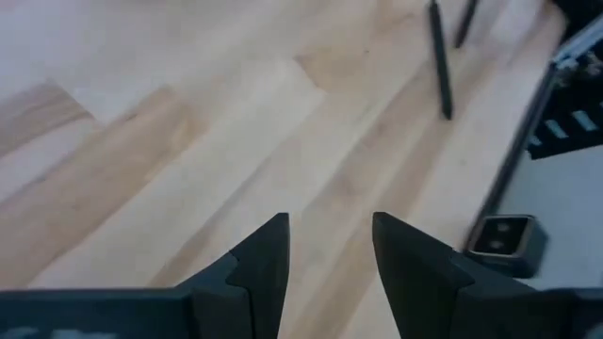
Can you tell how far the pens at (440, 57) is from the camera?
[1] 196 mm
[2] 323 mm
[2]

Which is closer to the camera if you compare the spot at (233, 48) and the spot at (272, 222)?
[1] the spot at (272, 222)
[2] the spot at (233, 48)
[1]

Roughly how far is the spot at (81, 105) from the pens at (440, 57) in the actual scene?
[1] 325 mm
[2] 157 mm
[1]

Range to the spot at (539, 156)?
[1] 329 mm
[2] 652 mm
[2]

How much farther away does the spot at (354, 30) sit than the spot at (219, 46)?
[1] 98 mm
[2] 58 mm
[2]

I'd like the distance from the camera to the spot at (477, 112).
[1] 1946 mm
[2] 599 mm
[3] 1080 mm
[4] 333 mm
[4]

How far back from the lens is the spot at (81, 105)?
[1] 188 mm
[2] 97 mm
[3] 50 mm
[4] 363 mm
[1]

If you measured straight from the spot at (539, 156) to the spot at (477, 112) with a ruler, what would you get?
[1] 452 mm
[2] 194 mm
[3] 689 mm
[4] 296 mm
[1]

